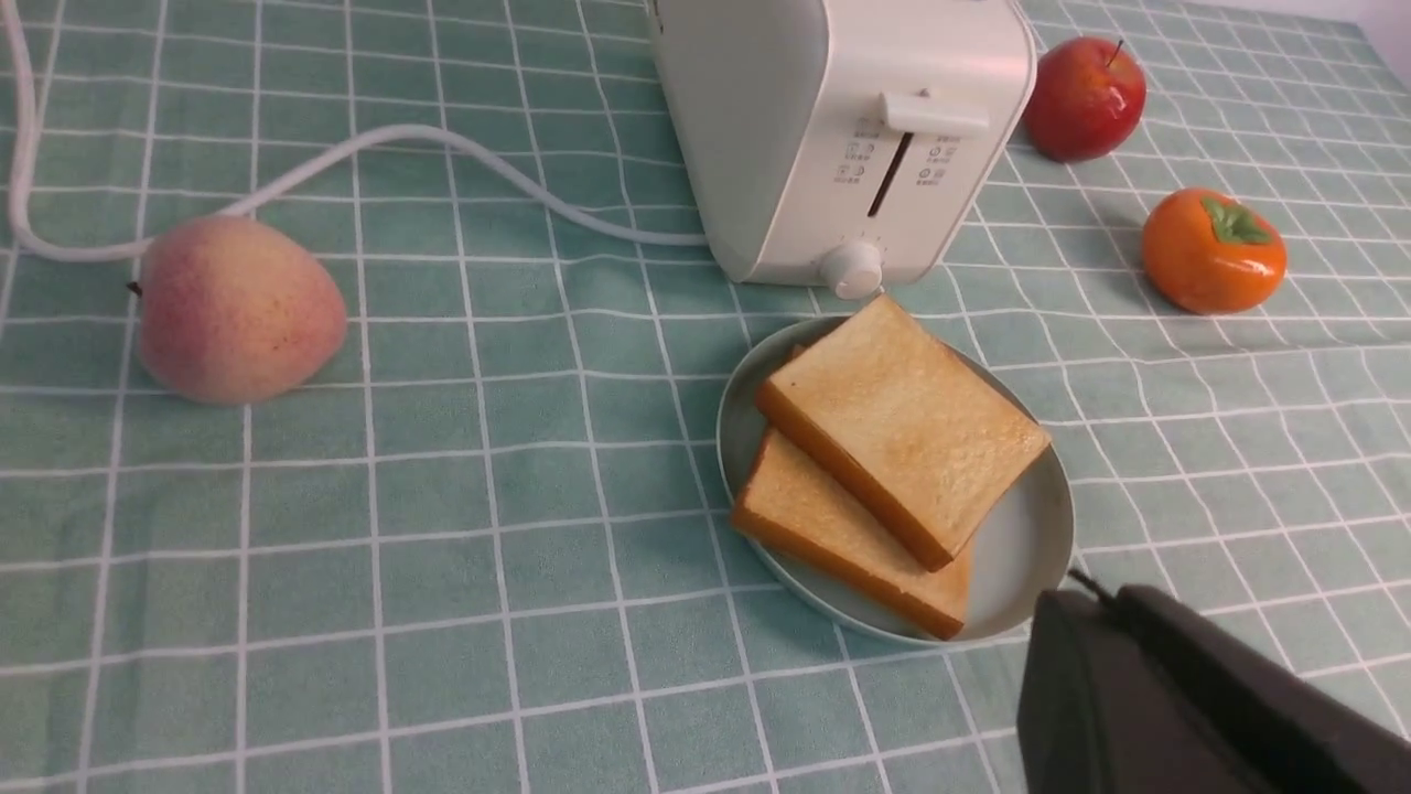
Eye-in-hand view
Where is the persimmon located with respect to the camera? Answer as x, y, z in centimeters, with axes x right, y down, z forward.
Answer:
[29.6, -9.6, 59.1]
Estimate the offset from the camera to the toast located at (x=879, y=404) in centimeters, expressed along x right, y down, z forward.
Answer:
[7.7, -0.2, 45.9]
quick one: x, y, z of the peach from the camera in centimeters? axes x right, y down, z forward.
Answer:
[-17.8, -2.9, 37.9]
